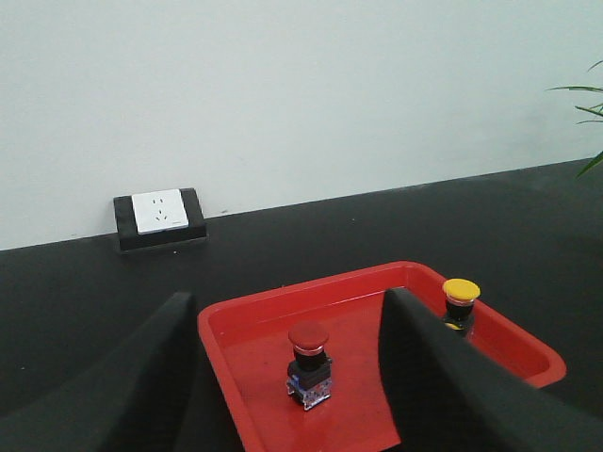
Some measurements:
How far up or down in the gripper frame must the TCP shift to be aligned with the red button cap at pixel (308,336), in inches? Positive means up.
-8.1
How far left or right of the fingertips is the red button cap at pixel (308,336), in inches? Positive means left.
-0.8
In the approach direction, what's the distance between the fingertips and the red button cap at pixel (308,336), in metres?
0.260
